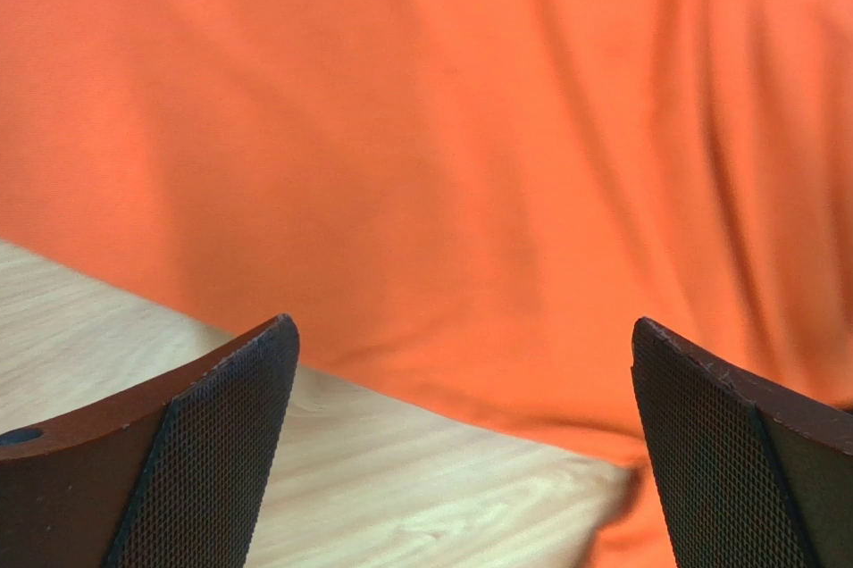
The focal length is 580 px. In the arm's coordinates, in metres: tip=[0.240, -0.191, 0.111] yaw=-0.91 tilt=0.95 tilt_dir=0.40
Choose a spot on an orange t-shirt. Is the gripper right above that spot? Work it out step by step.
Orange t-shirt: at (480, 143)
Spot straight below the gripper: (377, 309)
Offset right in the image ≈ 0.046 m
Offset up in the image ≈ 0.076 m
Image right, in the arm's axes = (cos(yaw), sin(yaw)) = (cos(-0.91), sin(-0.91)) = (0.614, -0.790)
Image up, in the arm's axes = (-sin(yaw), cos(yaw)) = (0.790, 0.614)
Move = offset right × image right + offset up × image up = 0.046 × (0.614, -0.790) + 0.076 × (0.790, 0.614) = (0.088, 0.010) m
Target = tip + move = (0.240, -0.191) + (0.088, 0.010) = (0.328, -0.181) m
Distance to move = √(0.088² + 0.010²) = 0.089 m
Lined up (within 0.02 m)? 0.089 ≥ 0.02, so no
